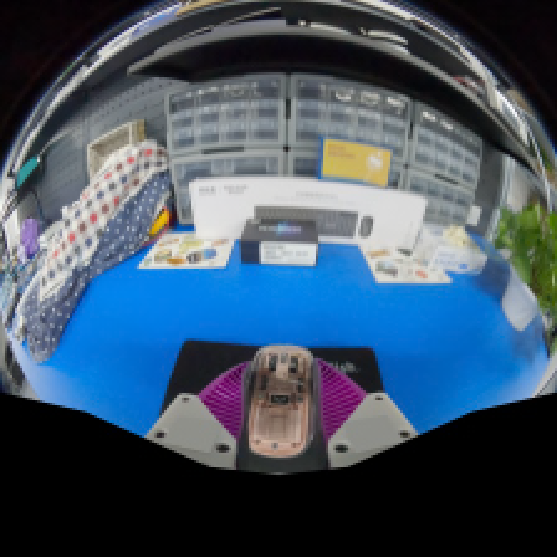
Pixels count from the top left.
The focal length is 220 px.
Is the camera more than 3 cm away from the surface at [162, 426]?
Answer:
yes
What distance separates the surface at [359, 431] from the camera in cm? Leave out the unit.
Answer:
6.8
How far does the camera sit from the surface at [115, 232] in cm? Leave out the unit.
Answer:
39.1
Of the two, the bench at [150, 336] and the surface at [431, 421], which one is farther back?
Answer:
bench at [150, 336]
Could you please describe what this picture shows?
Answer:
A wide-angle view shows a gripper with purple fingers over a blue work surface, with boxes, printed cards, patterned cloth and clear plastic drawers around it.
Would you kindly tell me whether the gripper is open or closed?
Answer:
It is partly open, with its fingers on either side of an object.
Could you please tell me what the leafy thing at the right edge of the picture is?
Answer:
It is a green plant.
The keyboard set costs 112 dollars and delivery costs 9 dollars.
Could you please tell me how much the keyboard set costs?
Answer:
112 dollars
